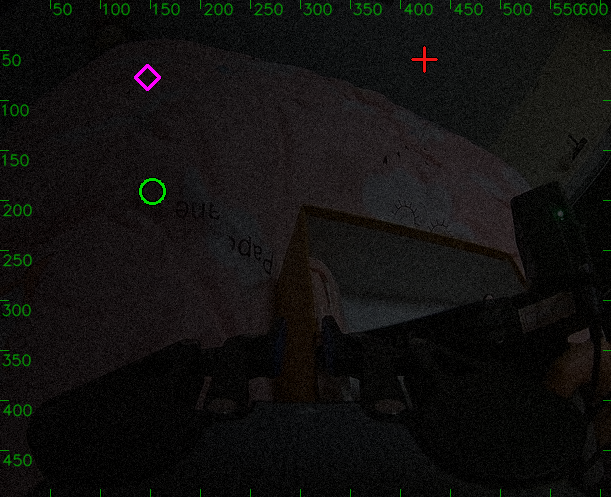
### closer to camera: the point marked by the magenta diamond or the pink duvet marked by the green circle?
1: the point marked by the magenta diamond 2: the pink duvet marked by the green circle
2

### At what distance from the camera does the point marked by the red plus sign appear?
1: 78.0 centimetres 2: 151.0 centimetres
2

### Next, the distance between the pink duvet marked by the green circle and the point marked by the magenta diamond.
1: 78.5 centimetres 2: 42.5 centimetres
2

